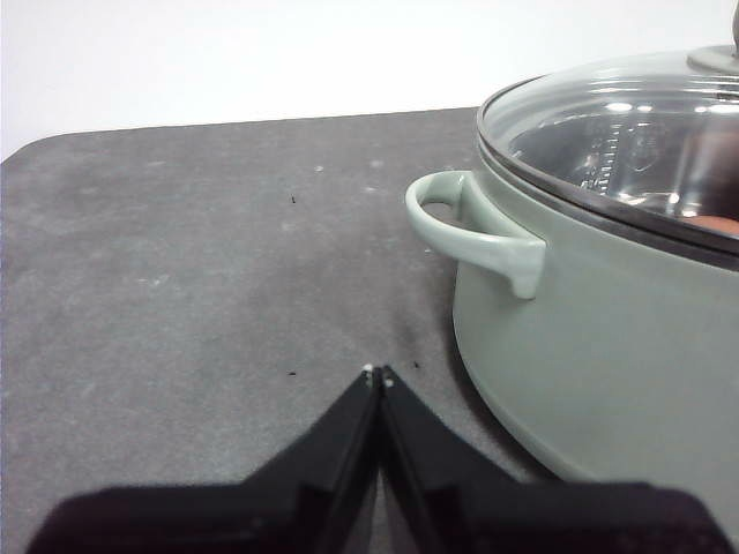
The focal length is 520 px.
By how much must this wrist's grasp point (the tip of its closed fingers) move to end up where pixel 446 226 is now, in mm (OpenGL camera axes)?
(26, 46, -63)

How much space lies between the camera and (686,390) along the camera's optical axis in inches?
6.49

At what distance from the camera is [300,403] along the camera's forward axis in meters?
0.283

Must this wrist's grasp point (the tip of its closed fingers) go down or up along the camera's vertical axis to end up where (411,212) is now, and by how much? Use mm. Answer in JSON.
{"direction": "up", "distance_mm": 53}

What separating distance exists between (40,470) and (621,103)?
1.212 ft

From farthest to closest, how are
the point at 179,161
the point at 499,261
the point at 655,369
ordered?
1. the point at 179,161
2. the point at 499,261
3. the point at 655,369

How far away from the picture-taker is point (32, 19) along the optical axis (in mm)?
630

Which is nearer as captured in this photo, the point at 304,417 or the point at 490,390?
the point at 490,390

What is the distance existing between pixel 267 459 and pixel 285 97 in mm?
583

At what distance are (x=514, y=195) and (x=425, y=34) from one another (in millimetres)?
593

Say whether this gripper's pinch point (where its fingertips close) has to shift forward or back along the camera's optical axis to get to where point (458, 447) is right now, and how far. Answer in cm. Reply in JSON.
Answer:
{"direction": "back", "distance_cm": 4.4}

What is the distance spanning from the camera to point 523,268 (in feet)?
0.629

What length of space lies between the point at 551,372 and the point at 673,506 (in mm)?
155

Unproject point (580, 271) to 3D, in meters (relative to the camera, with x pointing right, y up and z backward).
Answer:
(0.068, 0.002, -0.178)

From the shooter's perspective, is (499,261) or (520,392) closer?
(499,261)

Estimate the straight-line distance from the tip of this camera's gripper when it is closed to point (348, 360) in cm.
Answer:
17.8

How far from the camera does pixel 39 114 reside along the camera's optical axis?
68.7 centimetres

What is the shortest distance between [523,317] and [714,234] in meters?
0.078

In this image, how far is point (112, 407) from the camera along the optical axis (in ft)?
0.932

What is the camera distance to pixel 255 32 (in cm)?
67.5

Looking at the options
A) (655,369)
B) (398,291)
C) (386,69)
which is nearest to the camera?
(655,369)

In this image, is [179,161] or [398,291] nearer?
[398,291]

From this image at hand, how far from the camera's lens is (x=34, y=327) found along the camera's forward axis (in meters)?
0.346

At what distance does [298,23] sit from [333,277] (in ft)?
1.457

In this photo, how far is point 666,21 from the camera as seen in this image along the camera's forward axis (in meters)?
0.739

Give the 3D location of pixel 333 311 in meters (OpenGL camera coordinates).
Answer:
(-0.030, -0.022, -0.351)

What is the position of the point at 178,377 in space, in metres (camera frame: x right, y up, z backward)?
(-0.114, -0.058, -0.302)
